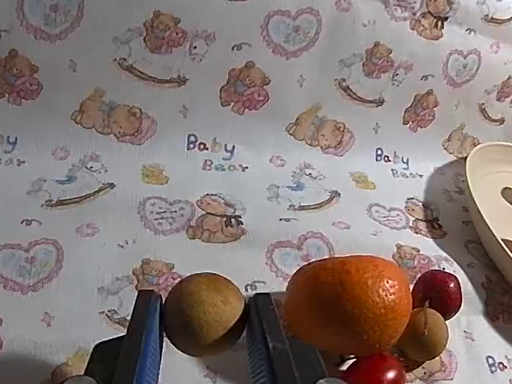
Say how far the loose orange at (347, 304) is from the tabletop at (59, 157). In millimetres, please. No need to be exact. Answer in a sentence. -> The 3D distance between the loose orange at (347, 304) and the tabletop at (59, 157) comes to 181 millimeters.
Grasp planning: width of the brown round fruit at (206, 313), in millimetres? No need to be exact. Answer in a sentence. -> To grasp the brown round fruit at (206, 313), the gripper must open about 22 millimeters.
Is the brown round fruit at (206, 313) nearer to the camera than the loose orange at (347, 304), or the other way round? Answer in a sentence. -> Between the brown round fruit at (206, 313) and the loose orange at (347, 304), the nearer to the camera turns out to be the brown round fruit.
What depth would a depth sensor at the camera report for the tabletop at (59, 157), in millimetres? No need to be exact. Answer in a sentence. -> In camera coordinates, the tabletop at (59, 157) has a depth of 251 millimeters.
